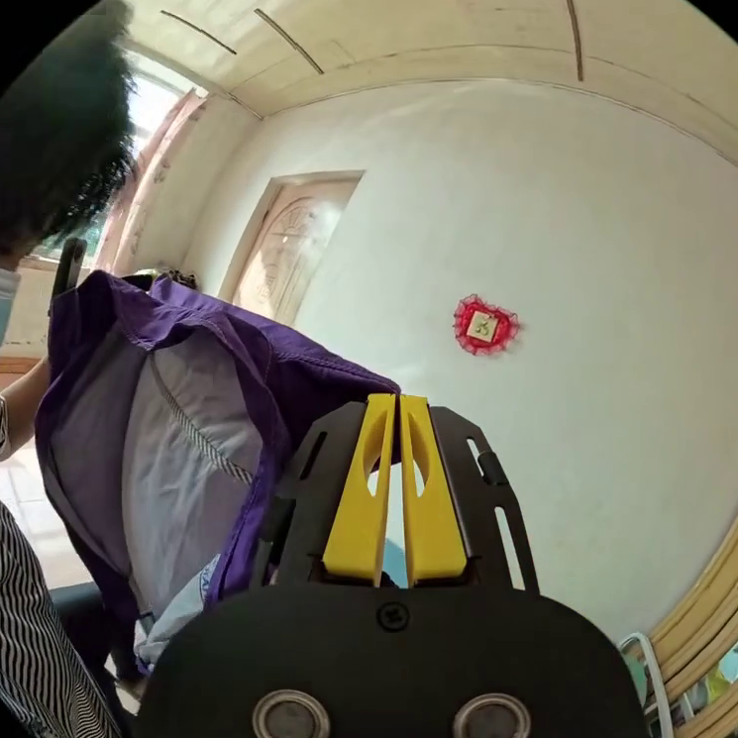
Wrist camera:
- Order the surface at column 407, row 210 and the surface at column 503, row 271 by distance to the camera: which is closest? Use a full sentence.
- Between the surface at column 503, row 271 and the surface at column 407, row 210, the nearer to the camera turns out to be the surface at column 503, row 271.
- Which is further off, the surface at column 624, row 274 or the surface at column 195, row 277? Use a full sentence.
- Of the surface at column 624, row 274 and the surface at column 195, row 277, the more distant from the viewpoint is the surface at column 195, row 277.
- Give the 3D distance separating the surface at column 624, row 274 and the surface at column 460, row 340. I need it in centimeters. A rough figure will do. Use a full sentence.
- distance from the surface at column 624, row 274 to the surface at column 460, row 340 is roughly 86 centimeters
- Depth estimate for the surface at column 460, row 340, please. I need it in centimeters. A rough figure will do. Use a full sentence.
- The camera's distance to the surface at column 460, row 340 comes out to 124 centimeters.
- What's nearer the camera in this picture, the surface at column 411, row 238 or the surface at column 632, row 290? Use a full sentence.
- Of the surface at column 632, row 290 and the surface at column 411, row 238, the one nearer the lens is the surface at column 632, row 290.
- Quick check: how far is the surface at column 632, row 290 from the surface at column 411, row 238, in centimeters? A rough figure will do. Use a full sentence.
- The surface at column 632, row 290 and the surface at column 411, row 238 are 113 centimeters apart.
